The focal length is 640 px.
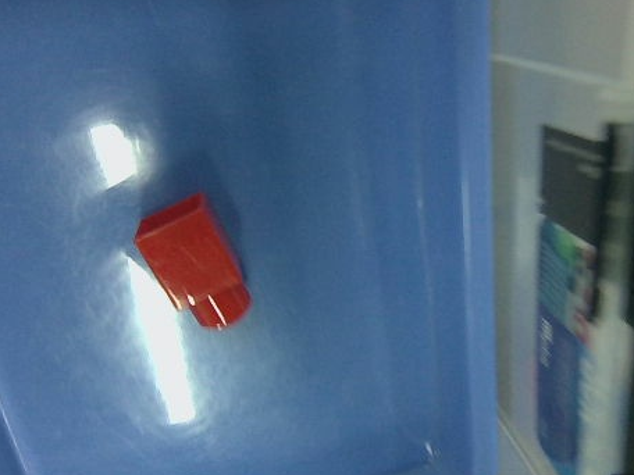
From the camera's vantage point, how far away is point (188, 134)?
0.254 metres

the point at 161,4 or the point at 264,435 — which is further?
the point at 264,435

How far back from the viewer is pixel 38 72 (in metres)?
0.238

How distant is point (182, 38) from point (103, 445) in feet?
0.580

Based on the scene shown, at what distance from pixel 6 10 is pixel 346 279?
162 millimetres

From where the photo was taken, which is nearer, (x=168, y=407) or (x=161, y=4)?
(x=161, y=4)

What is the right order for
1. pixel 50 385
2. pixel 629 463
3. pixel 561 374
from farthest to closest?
pixel 50 385, pixel 561 374, pixel 629 463

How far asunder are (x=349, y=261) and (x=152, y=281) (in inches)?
3.26

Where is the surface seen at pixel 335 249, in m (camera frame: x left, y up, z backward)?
(-0.008, -0.005, -0.278)

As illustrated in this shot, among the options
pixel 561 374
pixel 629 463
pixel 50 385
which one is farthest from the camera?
pixel 50 385

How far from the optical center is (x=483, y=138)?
0.253 m

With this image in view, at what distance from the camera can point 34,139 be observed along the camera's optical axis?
0.804ft

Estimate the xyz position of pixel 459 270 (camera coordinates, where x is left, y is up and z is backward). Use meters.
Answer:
(-0.062, -0.014, -0.279)

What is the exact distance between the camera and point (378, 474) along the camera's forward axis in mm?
319

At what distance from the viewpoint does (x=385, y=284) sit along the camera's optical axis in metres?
0.286

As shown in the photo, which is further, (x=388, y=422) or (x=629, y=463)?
(x=388, y=422)

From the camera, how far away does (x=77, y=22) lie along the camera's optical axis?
0.772ft

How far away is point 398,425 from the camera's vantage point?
311 mm

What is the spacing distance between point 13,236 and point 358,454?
0.183 m

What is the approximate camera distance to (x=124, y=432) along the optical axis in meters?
0.288

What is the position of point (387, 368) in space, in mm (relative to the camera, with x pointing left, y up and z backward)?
(-33, -62, -300)

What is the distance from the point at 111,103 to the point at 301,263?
0.097 meters

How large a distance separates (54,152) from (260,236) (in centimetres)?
8.4
